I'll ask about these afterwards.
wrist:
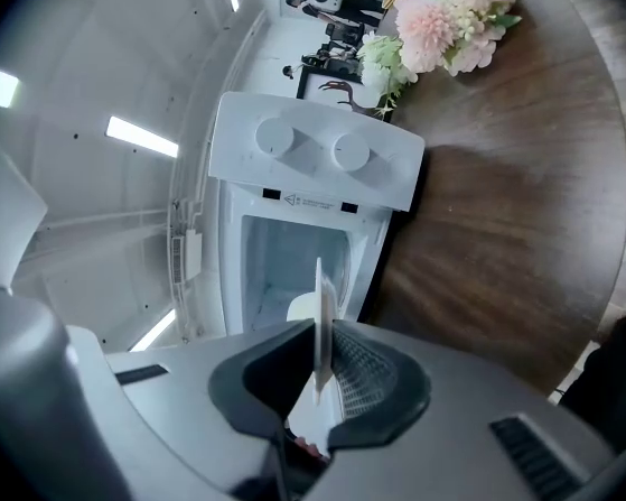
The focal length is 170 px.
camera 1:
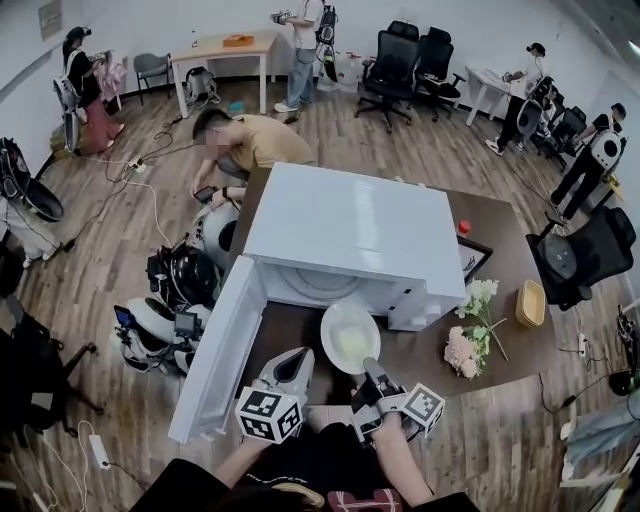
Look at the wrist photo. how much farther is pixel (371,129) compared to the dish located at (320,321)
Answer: 6.1 cm.
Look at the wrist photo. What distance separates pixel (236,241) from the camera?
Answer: 22.9 cm.
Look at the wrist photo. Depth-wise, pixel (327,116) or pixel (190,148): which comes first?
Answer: Pixel (327,116).
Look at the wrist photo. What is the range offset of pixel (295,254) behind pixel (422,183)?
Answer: 36.0 cm.
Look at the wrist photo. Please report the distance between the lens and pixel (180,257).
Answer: 284.2 cm.
